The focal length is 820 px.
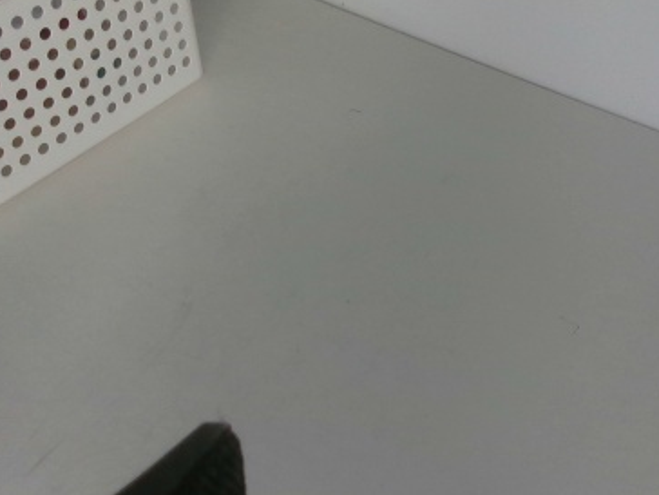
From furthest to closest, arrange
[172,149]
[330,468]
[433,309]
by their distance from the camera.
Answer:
[172,149]
[433,309]
[330,468]

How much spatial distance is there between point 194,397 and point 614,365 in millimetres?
253

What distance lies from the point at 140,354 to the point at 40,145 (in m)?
0.199

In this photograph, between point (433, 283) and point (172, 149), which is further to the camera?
point (172, 149)

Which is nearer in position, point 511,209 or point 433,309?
point 433,309

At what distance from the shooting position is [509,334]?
50.6 centimetres

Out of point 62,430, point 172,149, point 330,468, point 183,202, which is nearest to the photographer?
point 330,468

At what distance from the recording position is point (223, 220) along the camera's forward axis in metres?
0.605

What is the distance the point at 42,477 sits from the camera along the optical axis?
1.537ft

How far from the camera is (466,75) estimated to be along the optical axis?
71.1cm

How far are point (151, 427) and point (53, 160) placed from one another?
0.838 feet

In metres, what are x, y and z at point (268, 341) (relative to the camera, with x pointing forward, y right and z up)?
(0.523, -0.038, -0.059)

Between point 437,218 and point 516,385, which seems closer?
point 516,385

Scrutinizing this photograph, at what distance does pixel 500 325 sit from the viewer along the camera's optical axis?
1.678 feet

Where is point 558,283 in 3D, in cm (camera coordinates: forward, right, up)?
(53.2, 15.2, -2.4)

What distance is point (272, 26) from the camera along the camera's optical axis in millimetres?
790

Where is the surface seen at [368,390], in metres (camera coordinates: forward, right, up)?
(0.488, 0.023, -0.085)

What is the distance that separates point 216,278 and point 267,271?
34 mm

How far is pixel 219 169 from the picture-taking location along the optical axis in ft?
2.121

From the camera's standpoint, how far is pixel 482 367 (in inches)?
19.31

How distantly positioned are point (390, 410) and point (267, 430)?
71 mm

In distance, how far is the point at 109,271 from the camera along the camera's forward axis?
57.9cm
